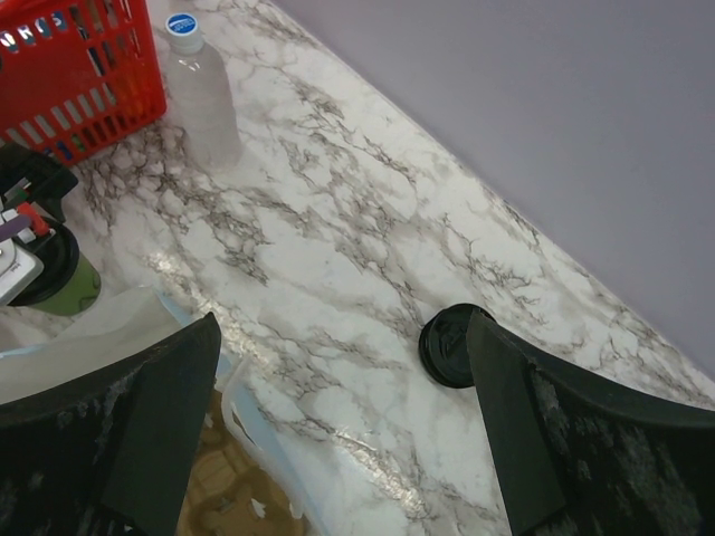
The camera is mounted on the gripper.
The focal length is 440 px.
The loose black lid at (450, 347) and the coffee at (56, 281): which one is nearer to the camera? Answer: the coffee
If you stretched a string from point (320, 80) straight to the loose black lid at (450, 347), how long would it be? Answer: 44.3 cm
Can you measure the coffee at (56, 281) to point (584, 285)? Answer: 62.7 cm
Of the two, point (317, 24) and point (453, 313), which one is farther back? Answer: point (317, 24)
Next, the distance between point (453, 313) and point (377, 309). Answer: 9.7 cm
